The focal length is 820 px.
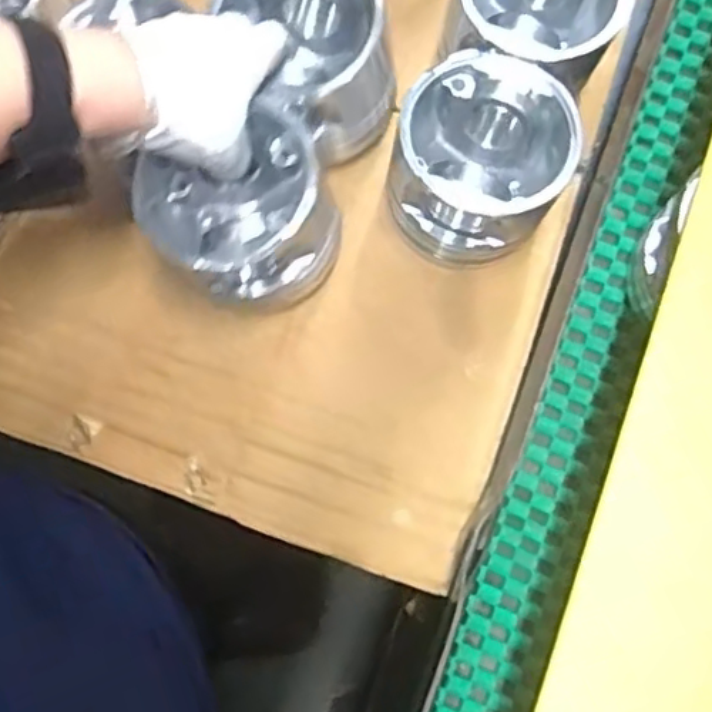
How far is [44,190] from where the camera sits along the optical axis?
1.415 feet

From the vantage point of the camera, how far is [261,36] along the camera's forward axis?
0.490 meters

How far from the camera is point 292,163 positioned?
0.519 meters

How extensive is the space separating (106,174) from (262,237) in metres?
0.177

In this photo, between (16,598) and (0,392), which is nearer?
(16,598)

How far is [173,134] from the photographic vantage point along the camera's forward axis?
0.429m

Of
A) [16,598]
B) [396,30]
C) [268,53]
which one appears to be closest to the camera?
[16,598]

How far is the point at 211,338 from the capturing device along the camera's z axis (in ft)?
1.888

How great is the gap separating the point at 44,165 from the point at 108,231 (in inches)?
7.43

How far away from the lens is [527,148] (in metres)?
0.550

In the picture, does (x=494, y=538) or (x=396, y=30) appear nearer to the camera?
(x=494, y=538)

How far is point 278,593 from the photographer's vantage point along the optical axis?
1216mm

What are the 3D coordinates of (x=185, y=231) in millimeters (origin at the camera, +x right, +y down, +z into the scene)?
(-114, -83, 538)

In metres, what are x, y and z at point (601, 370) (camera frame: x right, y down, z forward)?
(0.153, 0.009, 0.518)

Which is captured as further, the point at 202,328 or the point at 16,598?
the point at 202,328

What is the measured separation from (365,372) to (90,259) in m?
0.217

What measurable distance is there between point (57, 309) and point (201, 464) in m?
0.155

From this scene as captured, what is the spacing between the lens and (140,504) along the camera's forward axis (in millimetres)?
1189

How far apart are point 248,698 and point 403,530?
0.794 m

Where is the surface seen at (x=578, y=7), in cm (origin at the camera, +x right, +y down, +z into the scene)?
(15.9, -24.9, 58.1)

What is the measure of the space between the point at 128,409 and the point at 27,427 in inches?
2.86

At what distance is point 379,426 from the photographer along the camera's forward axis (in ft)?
1.822

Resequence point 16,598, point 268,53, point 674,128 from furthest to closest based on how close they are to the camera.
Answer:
point 674,128
point 268,53
point 16,598
